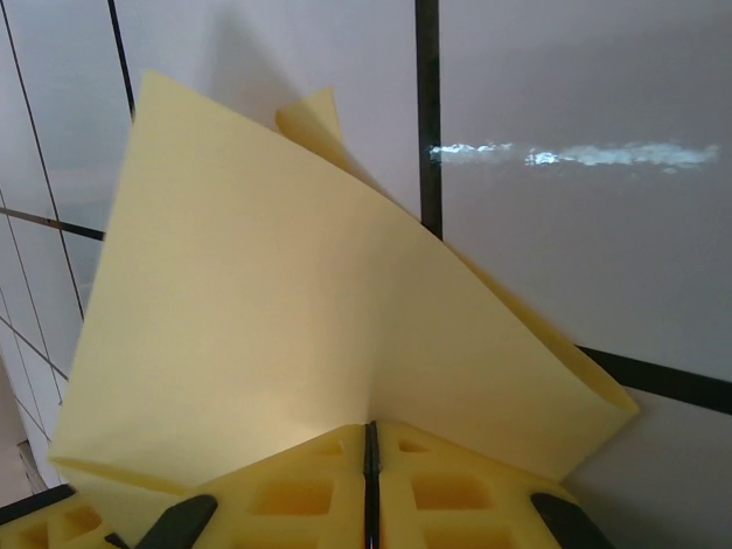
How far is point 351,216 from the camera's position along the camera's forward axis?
79mm

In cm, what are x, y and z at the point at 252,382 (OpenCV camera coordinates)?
(-2.5, 2.4, 10.3)

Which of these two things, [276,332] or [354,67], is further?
[276,332]

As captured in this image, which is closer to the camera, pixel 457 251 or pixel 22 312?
pixel 457 251

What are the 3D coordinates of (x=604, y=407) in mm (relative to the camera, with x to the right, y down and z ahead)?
(32, 18, 61)

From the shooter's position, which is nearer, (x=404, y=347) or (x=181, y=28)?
(x=404, y=347)

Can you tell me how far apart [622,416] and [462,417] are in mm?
24

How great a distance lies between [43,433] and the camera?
0.404 m

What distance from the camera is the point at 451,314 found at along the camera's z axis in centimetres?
7.3

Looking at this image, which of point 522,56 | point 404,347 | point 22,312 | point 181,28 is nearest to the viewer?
point 522,56

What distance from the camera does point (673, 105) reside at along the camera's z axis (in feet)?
0.159

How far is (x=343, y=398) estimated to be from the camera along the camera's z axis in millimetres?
92

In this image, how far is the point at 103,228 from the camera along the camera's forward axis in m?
0.169

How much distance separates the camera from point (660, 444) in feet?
0.190

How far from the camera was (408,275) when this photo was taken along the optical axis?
0.249 feet

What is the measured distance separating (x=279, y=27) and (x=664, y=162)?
0.067 meters

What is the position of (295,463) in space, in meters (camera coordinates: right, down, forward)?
(-0.011, 0.030, 0.073)

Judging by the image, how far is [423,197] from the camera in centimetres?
7.2

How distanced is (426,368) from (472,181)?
0.105ft

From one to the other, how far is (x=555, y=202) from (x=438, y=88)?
0.023 m

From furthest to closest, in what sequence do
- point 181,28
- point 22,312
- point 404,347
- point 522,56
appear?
point 22,312 → point 181,28 → point 404,347 → point 522,56

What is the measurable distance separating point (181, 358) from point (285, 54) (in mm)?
71

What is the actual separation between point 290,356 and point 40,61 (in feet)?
0.524
